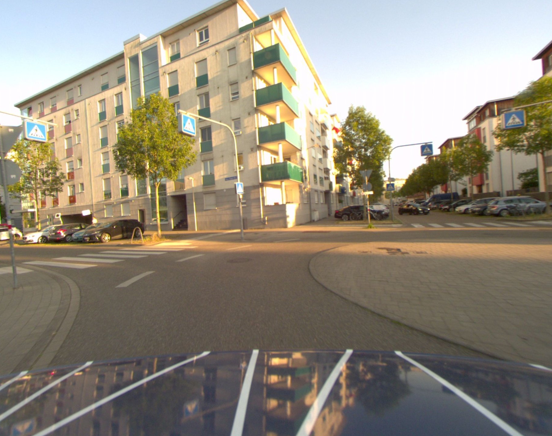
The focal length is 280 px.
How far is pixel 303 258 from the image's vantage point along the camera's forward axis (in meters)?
8.63

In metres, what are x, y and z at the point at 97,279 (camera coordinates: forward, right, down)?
(7.18, -4.83, 1.66)

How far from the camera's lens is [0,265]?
986 centimetres

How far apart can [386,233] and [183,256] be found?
34.8 ft

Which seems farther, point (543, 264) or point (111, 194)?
point (111, 194)

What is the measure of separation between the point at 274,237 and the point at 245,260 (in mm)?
6812

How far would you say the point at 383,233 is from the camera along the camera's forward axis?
15549 mm

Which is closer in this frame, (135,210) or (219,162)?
(219,162)

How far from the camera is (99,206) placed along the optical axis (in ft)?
95.3

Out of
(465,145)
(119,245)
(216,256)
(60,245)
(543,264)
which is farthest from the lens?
(465,145)

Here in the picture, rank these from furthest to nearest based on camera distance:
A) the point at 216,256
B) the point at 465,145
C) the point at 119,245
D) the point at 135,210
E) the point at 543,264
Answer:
the point at 465,145 → the point at 135,210 → the point at 119,245 → the point at 216,256 → the point at 543,264

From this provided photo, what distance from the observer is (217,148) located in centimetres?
2239

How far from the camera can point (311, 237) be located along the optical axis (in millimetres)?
15184

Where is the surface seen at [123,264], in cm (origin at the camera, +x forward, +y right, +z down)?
(928, -534, 161)

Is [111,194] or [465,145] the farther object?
[465,145]

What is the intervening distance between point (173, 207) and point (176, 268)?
18.1 meters

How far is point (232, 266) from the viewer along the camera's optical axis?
8.15m

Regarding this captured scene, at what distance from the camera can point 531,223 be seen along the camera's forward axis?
1792cm

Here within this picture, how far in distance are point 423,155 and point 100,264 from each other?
882 inches

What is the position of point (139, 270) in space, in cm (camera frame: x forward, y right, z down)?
(821, -420, 159)

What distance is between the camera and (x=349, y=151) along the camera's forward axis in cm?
2150

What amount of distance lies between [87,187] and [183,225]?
14.2 m

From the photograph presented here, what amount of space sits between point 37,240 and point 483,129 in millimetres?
57275
